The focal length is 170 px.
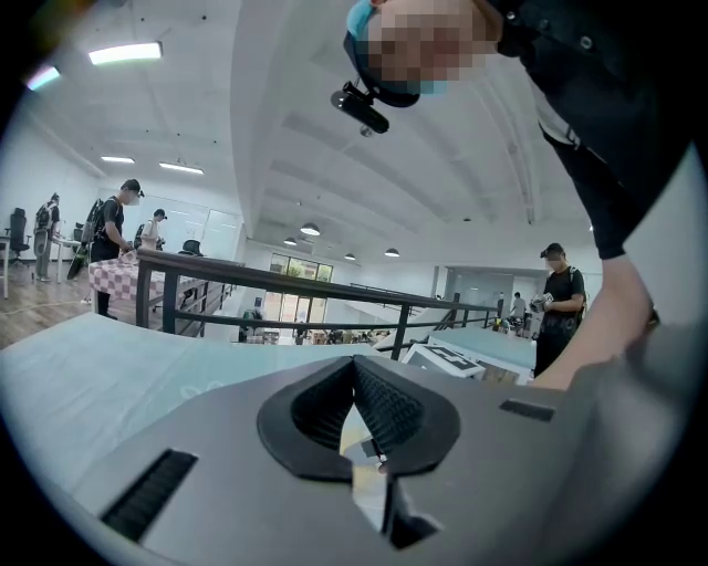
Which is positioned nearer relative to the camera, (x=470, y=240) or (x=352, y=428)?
(x=352, y=428)

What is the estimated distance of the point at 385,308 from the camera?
656.5 centimetres

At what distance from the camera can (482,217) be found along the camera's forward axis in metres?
4.226

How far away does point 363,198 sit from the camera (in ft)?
15.597

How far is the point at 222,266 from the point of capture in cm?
62.1

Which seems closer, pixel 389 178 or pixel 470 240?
pixel 389 178

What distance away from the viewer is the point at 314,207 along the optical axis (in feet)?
18.043

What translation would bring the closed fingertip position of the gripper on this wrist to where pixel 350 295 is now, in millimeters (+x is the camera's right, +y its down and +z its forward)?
(-20, 57, 867)

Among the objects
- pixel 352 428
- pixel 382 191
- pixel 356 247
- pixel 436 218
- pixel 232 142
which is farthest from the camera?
pixel 356 247

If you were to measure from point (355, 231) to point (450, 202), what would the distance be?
12.898 ft

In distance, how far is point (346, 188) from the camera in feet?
14.304

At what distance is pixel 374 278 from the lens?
678.8 centimetres

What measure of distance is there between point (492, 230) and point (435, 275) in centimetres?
240.9

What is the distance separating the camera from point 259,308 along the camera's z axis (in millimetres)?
6319

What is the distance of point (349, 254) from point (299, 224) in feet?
8.246

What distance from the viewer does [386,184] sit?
13.000 feet

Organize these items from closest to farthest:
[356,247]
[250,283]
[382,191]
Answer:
[250,283]
[382,191]
[356,247]

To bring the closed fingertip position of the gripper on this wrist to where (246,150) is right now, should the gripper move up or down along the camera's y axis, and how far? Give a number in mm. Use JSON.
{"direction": "up", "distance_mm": 1443}

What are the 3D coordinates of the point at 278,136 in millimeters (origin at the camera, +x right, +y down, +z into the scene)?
(-1474, -2811, 2574)

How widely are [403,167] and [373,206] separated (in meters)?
1.877

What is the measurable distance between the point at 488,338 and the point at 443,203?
4280mm

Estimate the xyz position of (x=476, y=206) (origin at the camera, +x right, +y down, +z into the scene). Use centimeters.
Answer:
(339.9, -195.0, 375.3)

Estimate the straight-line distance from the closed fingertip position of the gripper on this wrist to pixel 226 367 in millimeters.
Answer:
490

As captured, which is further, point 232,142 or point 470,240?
point 470,240

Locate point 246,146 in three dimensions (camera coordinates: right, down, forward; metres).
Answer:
(-1.124, -1.390, 1.317)

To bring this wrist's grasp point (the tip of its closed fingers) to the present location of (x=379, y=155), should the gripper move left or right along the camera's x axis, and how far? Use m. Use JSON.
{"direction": "right", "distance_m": 0.578}

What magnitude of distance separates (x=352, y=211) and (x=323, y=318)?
4.373 meters
